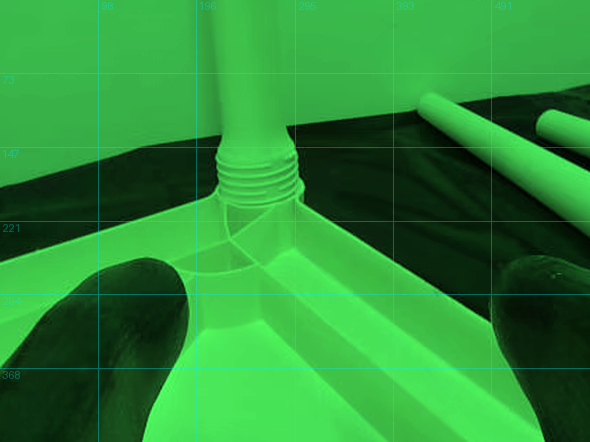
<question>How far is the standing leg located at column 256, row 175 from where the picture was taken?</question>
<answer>32.9 centimeters</answer>
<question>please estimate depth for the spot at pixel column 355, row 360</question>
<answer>24.1 centimeters</answer>
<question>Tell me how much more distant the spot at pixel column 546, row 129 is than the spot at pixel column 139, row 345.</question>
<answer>43.0 centimeters</answer>
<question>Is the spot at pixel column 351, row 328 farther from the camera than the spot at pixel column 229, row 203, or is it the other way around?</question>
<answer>The spot at pixel column 229, row 203</answer>
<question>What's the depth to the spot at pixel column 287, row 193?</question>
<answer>33.8 centimeters</answer>
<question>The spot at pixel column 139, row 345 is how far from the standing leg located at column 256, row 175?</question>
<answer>25.6 centimeters</answer>
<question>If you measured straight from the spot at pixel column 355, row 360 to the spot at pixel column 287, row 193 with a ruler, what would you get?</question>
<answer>12.7 centimeters</answer>
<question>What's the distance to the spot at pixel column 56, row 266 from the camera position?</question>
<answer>31.4 centimeters</answer>
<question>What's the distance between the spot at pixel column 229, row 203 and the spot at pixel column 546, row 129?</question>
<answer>32.1 centimeters</answer>
